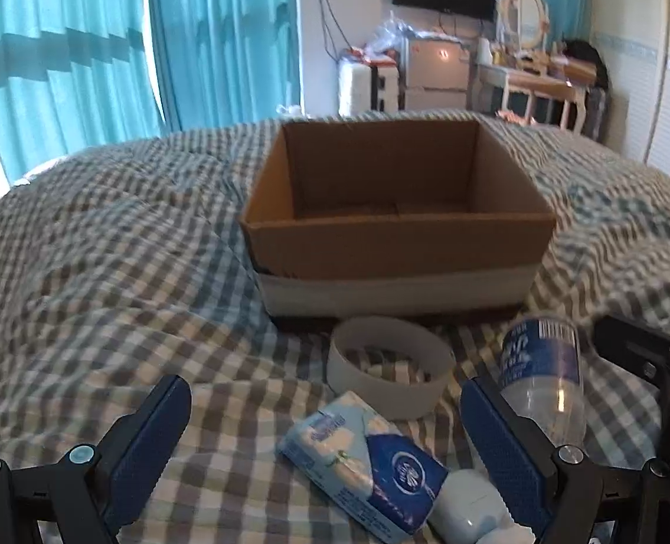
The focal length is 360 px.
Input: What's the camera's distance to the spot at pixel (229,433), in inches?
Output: 6.4in from the camera.
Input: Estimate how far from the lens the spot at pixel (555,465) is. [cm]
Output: Depth: 6.1cm.
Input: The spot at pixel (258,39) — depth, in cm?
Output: Maybe 193.3cm.
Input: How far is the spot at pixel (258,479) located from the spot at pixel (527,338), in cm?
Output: About 18.4cm, straight-line.
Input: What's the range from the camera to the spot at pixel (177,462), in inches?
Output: Depth: 5.1in.
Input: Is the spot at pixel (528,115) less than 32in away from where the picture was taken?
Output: No
